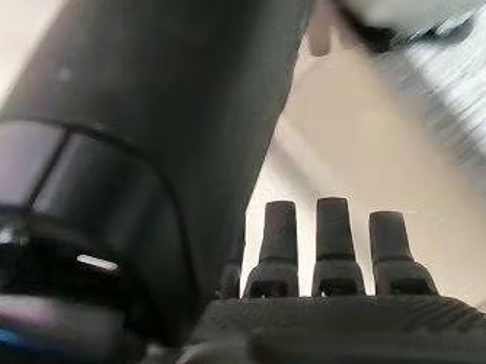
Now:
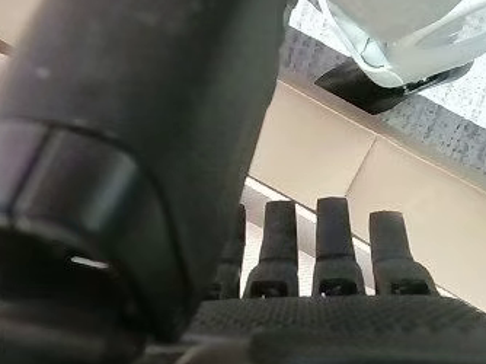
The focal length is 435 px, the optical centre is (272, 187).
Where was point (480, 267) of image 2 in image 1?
[370, 193]
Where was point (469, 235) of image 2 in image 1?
[373, 161]
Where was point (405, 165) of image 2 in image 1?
[347, 75]
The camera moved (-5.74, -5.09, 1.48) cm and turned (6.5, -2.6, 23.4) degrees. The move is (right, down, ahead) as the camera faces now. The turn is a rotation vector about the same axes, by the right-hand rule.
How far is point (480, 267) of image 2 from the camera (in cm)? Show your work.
Match in image 1: (370, 193)
Lens distortion: small
Without the rotation = (370, 193) rotated by (-6.5, 2.6, -23.4) degrees = (395, 197)
Shift in x = 395 − 480 = -85 px
Pixels from centre = 395 − 272 = 123 px
Depth = (focal length × move right − pixels from centre × move ahead) / shift = (435 × (-5.74) − 123 × 1.48) / (-85) = (-2496.9 − 182.04) / (-85) = -2678.94 / (-85) = 31.5 cm
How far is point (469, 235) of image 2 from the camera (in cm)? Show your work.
Match in image 1: (373, 161)
Lens distortion: small
Without the rotation = (373, 161) rotated by (-6.5, 2.6, -23.4) degrees = (384, 167)
Shift in x = 384 − 469 = -85 px
Pixels from centre = 384 − 272 = 112 px
Depth = (focal length × move right − pixels from centre × move ahead) / shift = (435 × (-5.74) − 112 × 1.48) / (-85) = (-2496.9 − 165.76) / (-85) = -2662.66 / (-85) = 31.3 cm
